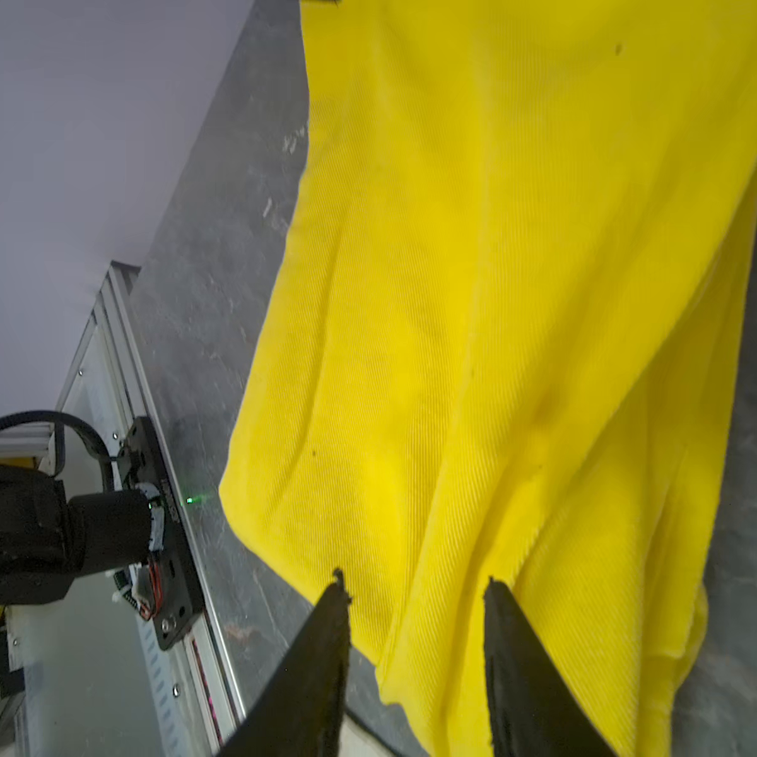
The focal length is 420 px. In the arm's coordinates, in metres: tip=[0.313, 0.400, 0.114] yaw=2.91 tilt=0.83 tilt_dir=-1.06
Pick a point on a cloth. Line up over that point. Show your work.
Cloth: at (603, 211)
Going straight down, the gripper lands at: (501, 560)
Error right in the picture ≈ 0.031 m
Error up in the picture ≈ 0.104 m
Picture right, in the arm's axes = (cos(yaw), sin(yaw)) = (cos(2.91), sin(2.91)) = (-0.973, 0.230)
Picture up, in the arm's axes = (-sin(yaw), cos(yaw)) = (-0.230, -0.973)
Move = error right × picture right + error up × picture up = 0.031 × (-0.973, 0.230) + 0.104 × (-0.230, -0.973) = (-0.054, -0.094) m
New position = tip + move = (0.313, 0.400) + (-0.054, -0.094) = (0.259, 0.306) m
Distance to move = √((-0.054)² + (-0.094)²) = 0.108 m
Lined up already (within 0.02 m)? 0.108 ≥ 0.02, so no
